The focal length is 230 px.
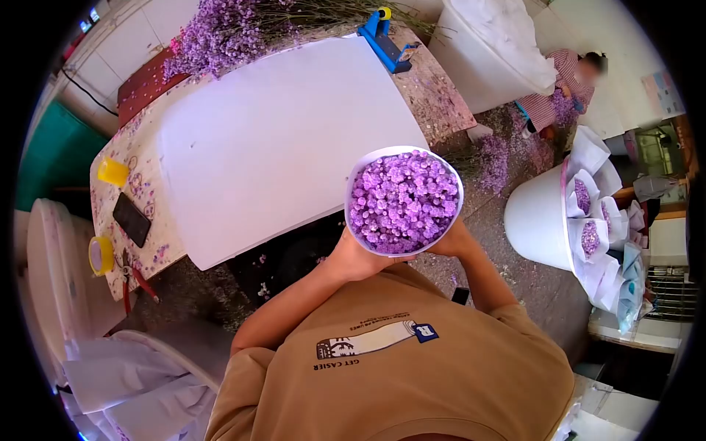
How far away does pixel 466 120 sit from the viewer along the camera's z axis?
56.6 centimetres

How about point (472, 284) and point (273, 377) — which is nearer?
point (273, 377)

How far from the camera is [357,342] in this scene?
0.785ft

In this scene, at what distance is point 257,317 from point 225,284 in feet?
2.168

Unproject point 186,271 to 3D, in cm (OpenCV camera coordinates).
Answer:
(-90.1, 21.6, 90.5)

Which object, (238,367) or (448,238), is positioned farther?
(448,238)

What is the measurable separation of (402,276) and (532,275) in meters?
1.769

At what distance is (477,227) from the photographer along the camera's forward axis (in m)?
1.295

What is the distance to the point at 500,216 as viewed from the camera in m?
1.366

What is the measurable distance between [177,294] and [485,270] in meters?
1.328

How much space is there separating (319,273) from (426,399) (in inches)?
9.06

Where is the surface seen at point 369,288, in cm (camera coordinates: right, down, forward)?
(1.3, 9.5, 35.3)

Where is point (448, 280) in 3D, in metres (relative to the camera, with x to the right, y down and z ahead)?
(0.512, 0.297, 1.229)

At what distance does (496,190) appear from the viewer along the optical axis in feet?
4.266

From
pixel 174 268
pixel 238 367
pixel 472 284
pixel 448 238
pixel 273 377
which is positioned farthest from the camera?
pixel 174 268

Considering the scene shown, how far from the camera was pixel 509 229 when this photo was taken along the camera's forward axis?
131.6 centimetres

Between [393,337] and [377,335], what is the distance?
0.065 feet

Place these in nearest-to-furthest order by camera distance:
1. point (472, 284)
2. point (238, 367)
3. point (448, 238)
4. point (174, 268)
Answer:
point (238, 367) → point (448, 238) → point (472, 284) → point (174, 268)

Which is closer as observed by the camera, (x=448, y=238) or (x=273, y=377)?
(x=273, y=377)

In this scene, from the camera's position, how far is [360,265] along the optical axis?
0.291m

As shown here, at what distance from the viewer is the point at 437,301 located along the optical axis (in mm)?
312

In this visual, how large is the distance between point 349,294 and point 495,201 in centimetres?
142.1

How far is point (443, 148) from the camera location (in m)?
1.268
